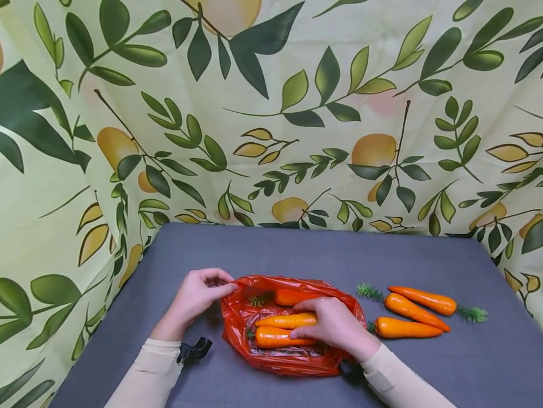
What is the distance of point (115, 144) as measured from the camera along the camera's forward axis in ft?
2.02

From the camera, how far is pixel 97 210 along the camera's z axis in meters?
0.42

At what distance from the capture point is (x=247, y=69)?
0.48 meters

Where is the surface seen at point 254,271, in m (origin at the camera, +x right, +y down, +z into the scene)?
(-0.045, 0.202, 0.716)

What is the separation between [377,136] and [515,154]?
326 mm

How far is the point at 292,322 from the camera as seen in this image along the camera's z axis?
56.4 cm

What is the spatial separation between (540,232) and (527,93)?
334 millimetres

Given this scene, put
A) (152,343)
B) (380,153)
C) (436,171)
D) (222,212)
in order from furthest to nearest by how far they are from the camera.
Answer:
(222,212) → (436,171) → (380,153) → (152,343)

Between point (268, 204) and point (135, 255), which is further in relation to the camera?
point (268, 204)

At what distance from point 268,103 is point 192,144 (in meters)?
0.21

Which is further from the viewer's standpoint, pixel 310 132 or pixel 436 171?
pixel 436 171

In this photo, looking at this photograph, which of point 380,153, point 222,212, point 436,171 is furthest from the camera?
point 222,212

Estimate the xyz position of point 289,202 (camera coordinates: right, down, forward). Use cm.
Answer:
(5.5, -0.6, 76.2)

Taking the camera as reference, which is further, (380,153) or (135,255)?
(135,255)

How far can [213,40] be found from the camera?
0.45 metres

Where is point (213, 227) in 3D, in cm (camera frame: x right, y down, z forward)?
(-18.5, 8.4, 85.6)

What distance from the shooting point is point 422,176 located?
0.65m

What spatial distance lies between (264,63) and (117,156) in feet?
1.32

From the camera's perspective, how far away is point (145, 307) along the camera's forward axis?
0.63 m

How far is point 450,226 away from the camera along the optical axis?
743mm

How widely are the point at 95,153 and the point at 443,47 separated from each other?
24.96 inches

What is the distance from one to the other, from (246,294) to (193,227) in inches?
13.32

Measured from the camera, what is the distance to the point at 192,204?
0.80 m
